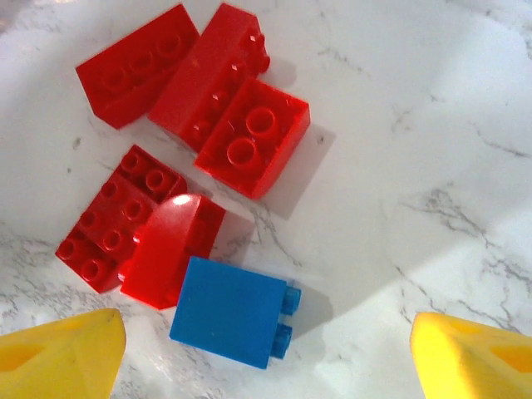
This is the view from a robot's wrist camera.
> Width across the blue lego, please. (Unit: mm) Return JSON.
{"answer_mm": 31}
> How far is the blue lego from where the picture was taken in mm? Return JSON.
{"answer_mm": 119}
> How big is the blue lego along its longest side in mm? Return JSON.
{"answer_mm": 48}
